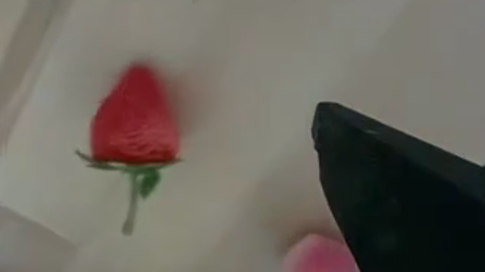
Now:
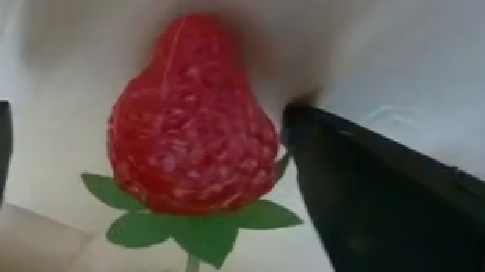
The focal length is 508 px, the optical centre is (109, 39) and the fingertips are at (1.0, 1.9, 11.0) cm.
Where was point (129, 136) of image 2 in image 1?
[99, 131]
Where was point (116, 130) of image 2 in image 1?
[93, 130]
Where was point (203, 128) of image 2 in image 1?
[139, 125]
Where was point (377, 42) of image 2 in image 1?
[230, 86]
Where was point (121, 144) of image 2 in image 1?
[95, 135]
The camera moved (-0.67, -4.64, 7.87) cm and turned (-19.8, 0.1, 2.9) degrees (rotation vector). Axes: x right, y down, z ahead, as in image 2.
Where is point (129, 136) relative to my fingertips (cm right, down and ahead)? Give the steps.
Match in image 1: (99, 131)
Lens distortion: small
Without the rotation = (99, 131) rotated by (19.8, -0.1, -2.9) degrees = (98, -46)
Parallax in y = -46 − 136 = -182 px
Pixels from centre = -46 − 39 = -85 px
Depth = (focal length × move down − pixels from centre × move ahead) ÷ parallax = (508 × (-4.64) − (-85) × 7.87) ÷ (-182) = (-2357.12 − (-668.95)) ÷ (-182) = -1688.17 ÷ (-182) = 9.3 cm
Right of the camera = (x − centre x) × depth ÷ focal length = (129 − 109) × 9.3 ÷ 508 = 0.4 cm
Down from the camera = (y − centre y) × depth ÷ focal length = (136 − 39) × 9.3 ÷ 508 = 1.8 cm
Offset = (right, down, depth) − fingertips = (0.4, 1.8, 9.3) − (1.0, 1.9, 11.0) = (-0.6, -0.1, -1.7) cm
Between the fingers? yes
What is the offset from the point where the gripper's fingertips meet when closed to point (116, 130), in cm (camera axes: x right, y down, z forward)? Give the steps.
Match in image 1: (93, 130)
Lens distortion: small
Without the rotation = (93, 130) rotated by (19.8, -0.1, -2.9) degrees = (92, -47)
Parallax in y = -47 − 130 = -177 px
Pixels from centre = -47 − 39 = -86 px
Depth = (focal length × move down − pixels from centre × move ahead) ÷ parallax = (508 × (-4.64) − (-86) × 7.87) ÷ (-177) = (-2357.12 − (-676.82)) ÷ (-177) = -1680.3 ÷ (-177) = 9.5 cm
Right of the camera = (x − centre x) × depth ÷ focal length = (116 − 109) × 9.5 ÷ 508 = 0.1 cm
Down from the camera = (y − centre y) × depth ÷ focal length = (130 − 39) × 9.5 ÷ 508 = 1.7 cm
Offset = (right, down, depth) − fingertips = (0.1, 1.7, 9.5) − (1.0, 1.9, 11.0) = (-0.9, -0.2, -1.5) cm
Between the fingers? yes
